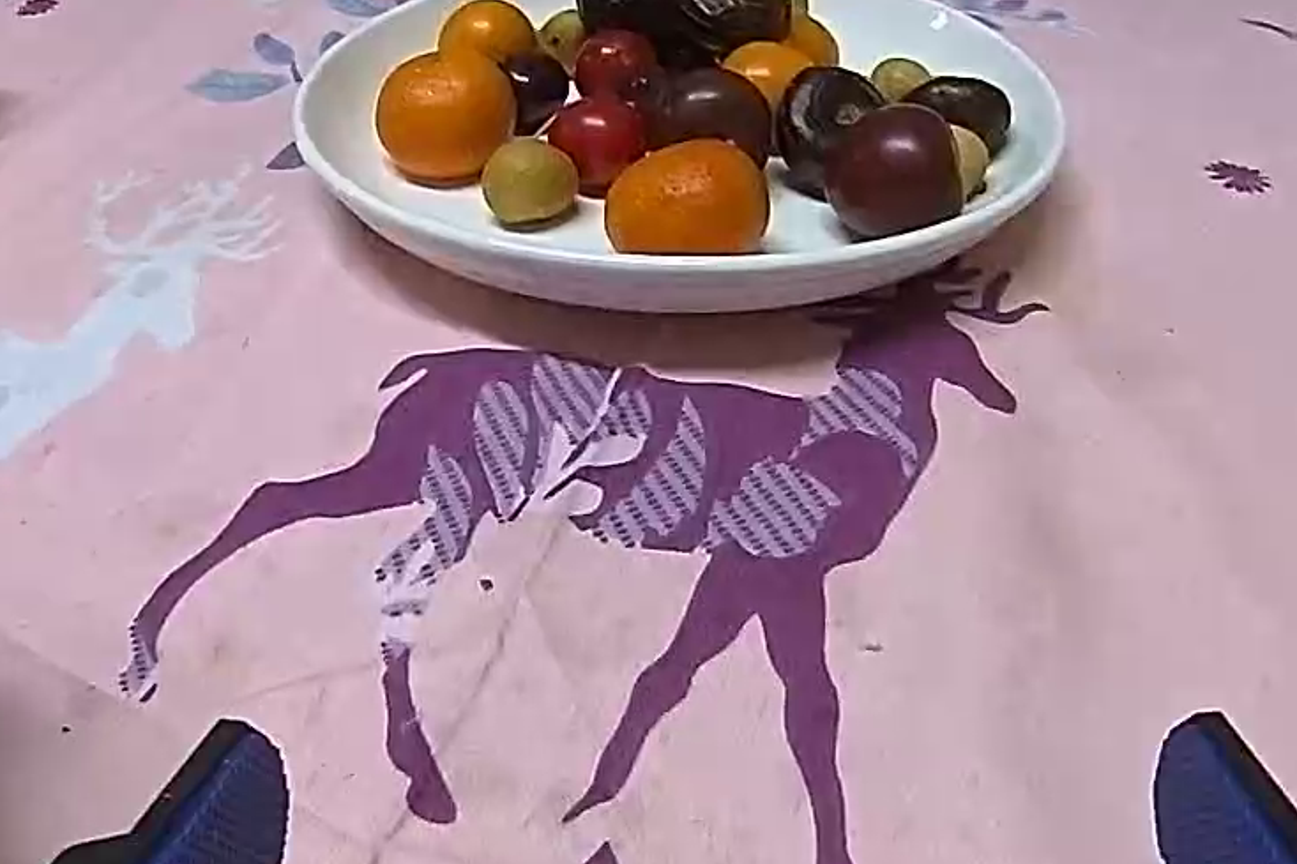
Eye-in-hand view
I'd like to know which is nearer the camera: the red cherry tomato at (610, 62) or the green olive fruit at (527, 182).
Between the red cherry tomato at (610, 62) and the green olive fruit at (527, 182), the one more in the foreground is the green olive fruit.
